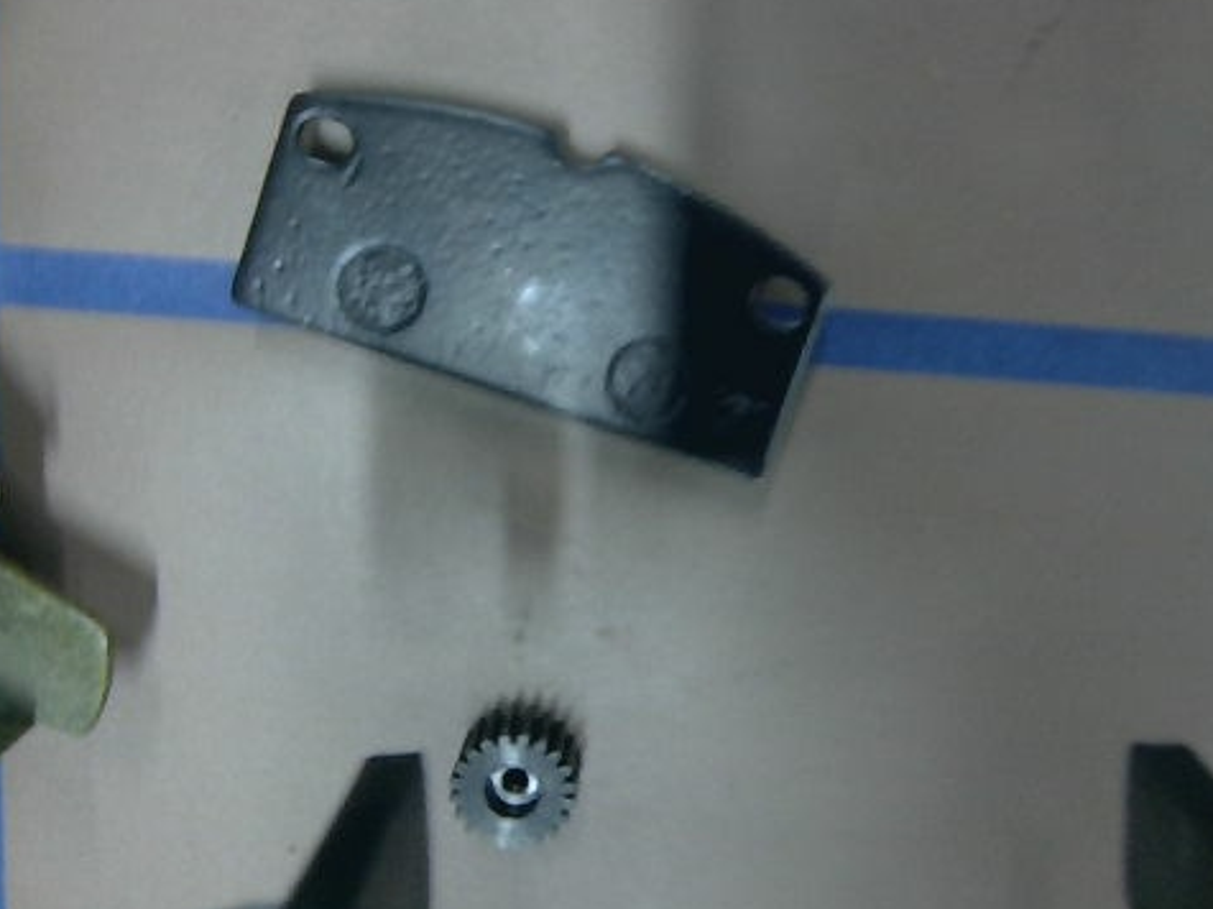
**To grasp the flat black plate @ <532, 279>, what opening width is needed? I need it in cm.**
~4.0 centimeters.

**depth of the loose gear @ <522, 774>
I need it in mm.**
~211 millimeters.

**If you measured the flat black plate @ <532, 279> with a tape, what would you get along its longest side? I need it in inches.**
~3.5 inches.

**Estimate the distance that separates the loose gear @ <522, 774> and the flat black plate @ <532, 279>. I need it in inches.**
~3.6 inches.

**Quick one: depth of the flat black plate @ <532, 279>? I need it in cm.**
~18.7 centimeters.

